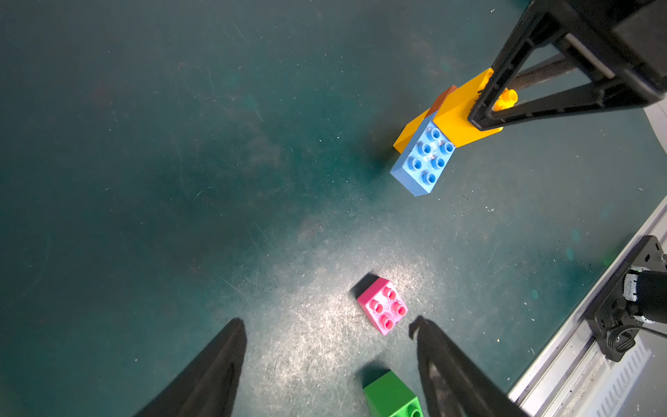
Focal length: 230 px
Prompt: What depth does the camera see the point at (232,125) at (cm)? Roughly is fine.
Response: 20 cm

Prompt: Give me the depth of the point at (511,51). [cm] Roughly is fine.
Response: 12 cm

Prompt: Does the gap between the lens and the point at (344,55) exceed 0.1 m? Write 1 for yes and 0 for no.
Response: 1

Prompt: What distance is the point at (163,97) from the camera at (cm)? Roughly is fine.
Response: 19 cm

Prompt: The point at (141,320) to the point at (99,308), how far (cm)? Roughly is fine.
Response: 3 cm

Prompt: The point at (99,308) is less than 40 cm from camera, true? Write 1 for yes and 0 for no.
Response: 1

